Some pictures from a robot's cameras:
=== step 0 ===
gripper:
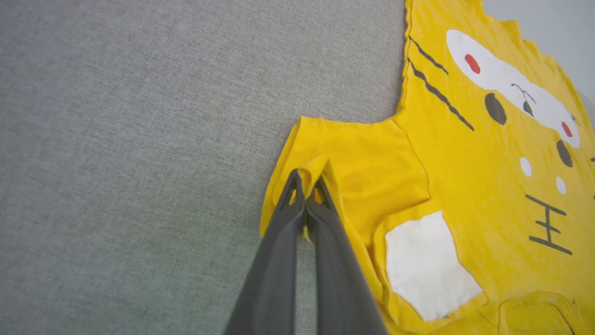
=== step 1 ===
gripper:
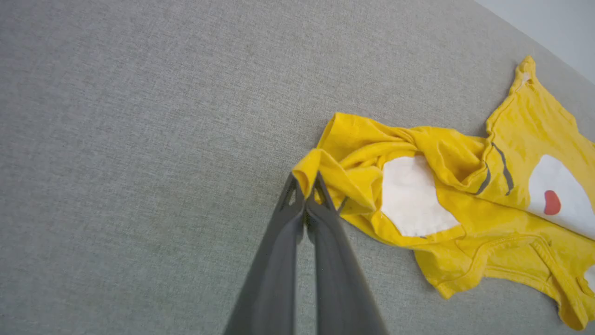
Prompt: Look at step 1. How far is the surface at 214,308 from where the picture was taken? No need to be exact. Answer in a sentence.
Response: The depth is 13 cm.

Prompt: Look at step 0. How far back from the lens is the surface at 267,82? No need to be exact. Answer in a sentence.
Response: Its depth is about 15 cm.

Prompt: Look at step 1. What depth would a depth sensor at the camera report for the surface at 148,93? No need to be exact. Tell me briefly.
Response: Close to 14 cm.

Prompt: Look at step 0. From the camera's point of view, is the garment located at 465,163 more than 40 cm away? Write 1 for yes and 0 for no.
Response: 0

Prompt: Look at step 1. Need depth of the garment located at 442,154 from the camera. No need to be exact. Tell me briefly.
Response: Approximately 17 cm.

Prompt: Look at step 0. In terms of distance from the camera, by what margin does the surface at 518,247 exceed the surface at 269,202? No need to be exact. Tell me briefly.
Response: Something like 4 cm.

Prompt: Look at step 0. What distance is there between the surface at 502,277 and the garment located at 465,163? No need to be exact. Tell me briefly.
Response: Looks like 8 cm.

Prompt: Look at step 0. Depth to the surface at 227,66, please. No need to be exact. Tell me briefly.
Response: 15 cm or so.

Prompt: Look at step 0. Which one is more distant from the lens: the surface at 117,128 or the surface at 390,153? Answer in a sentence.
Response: The more distant is the surface at 390,153.

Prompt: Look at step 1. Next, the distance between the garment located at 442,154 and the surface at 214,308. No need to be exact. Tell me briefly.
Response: Around 19 cm, point to point.

